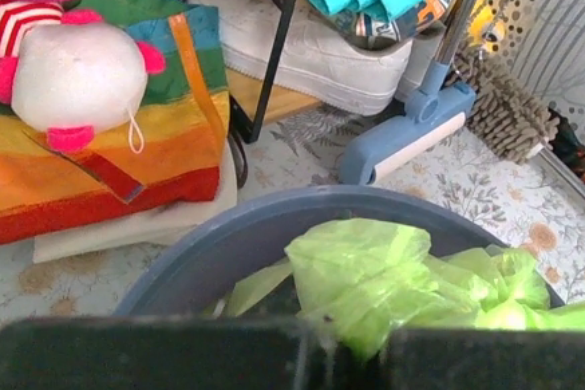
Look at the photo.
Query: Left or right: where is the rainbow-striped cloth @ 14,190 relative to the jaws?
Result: I'm going with left.
